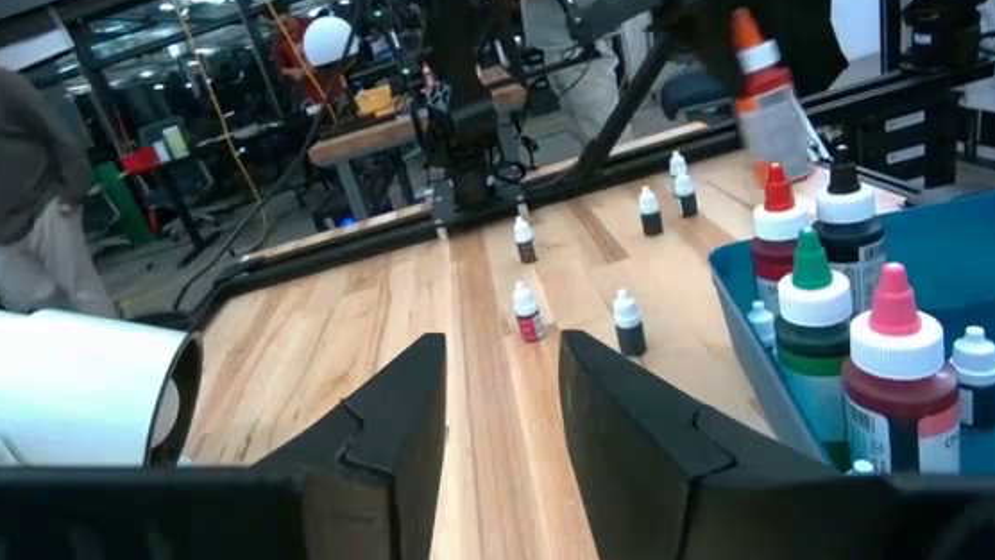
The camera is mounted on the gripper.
Is the green cap at pixel (813,269) still farther away than 7 centimetres along the line the tool tip is pointing? Return a boolean.
true
Along the gripper's pointing direction, how far is the fingertip plane from the tray at pixel (952,238)? I need it in cm. Roughly is fine. Don't use digits.
twenty-three centimetres
Need to know: does aligning with the green cap at pixel (813,269) require a leftward move of the jaws? Return a boolean.
false
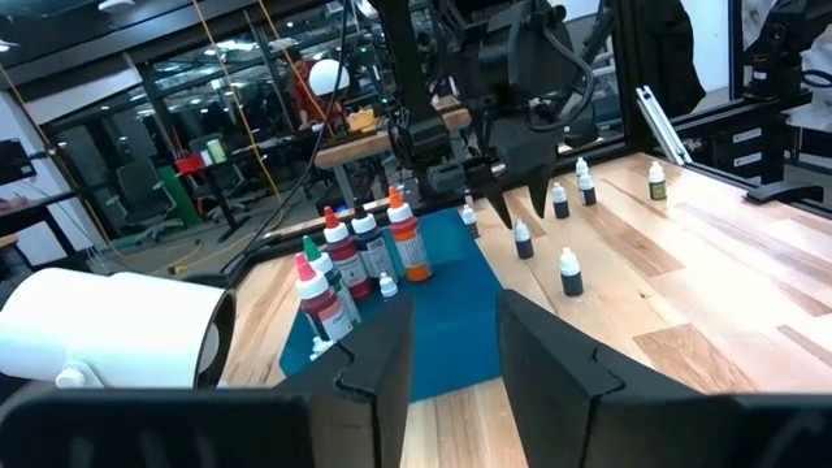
Is the red bottle at pixel (342,248) still farther away than 70 centimetres along the line the tool tip is pointing? Return a boolean.
false
Along the gripper's pointing direction, how far is the fingertip plane from the orange-capped bottle at pixel (411,248)? I need it in cm. Roughly is fine. Don't use digits.
thirty-seven centimetres
Need to know: does aligning with the red bottle at pixel (342,248) require a leftward move of the jaws? Return a boolean.
true
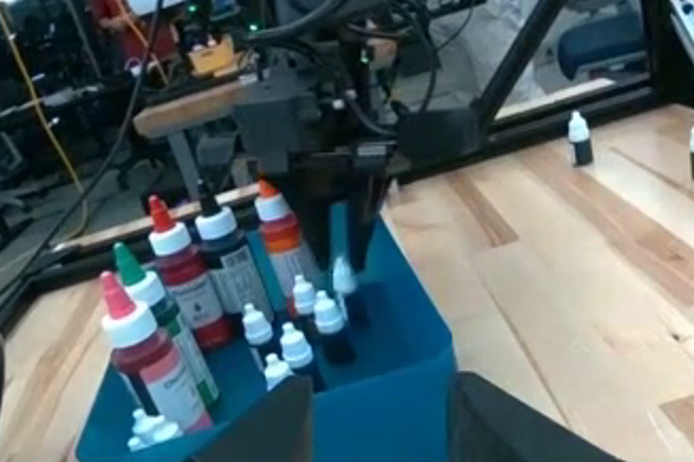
Is the small bottle at pixel (332,333) still farther away than 70 centimetres along the line the tool tip is pointing? Return a boolean.
false
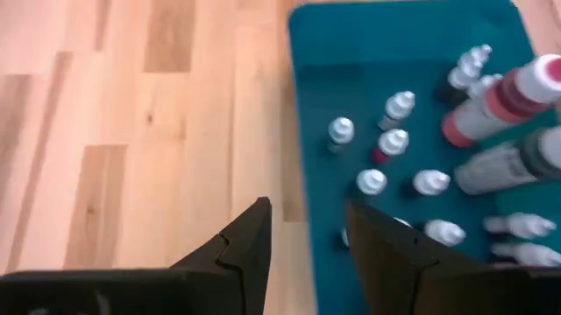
Is the dark teal tray at pixel (377,49) still farther away than 8 centimetres along the line the tool tip is pointing? Return a boolean.
true
